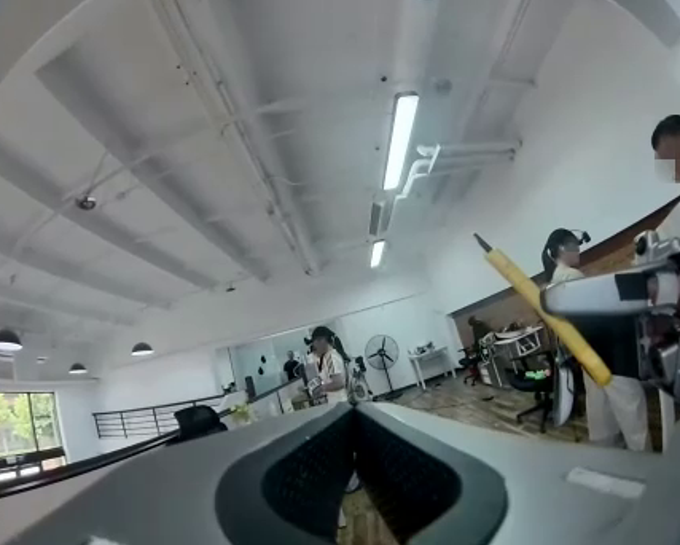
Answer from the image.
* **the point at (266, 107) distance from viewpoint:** 80 inches
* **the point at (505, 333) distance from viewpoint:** 119 inches
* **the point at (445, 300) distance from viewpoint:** 218 inches
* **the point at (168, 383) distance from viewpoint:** 204 inches
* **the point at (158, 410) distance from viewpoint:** 199 inches
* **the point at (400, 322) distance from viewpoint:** 223 inches
